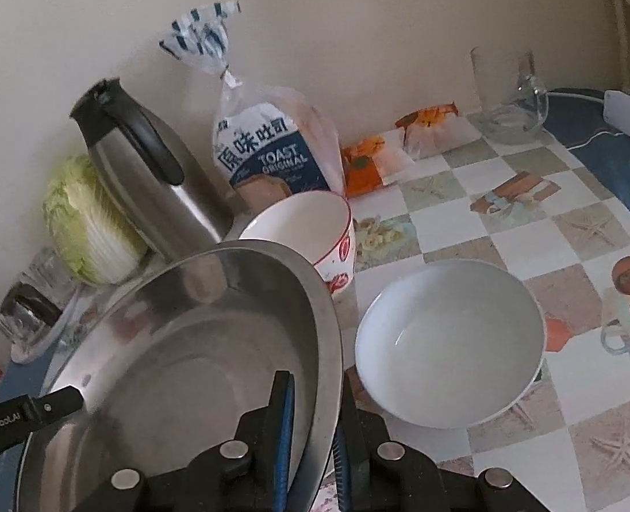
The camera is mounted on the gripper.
1. Compare the depth of the spot at pixel [95, 397] and the spot at pixel [530, 69]; which is closer to the camera? Answer in a sentence.
The closer one is the spot at pixel [95, 397].
2. Can you estimate how far the spot at pixel [230, 264] is from the spot at pixel [470, 146], in cm? Tell me briefly.
Somewhere around 35.9 centimetres.
3. How far back from the lens is the spot at pixel [537, 214], in cm? Tell me briefly.
Close to 29.0 centimetres.
4. Does the camera see the spot at pixel [272, 226] from a shorter distance than the spot at pixel [517, 444]? (yes/no)
No
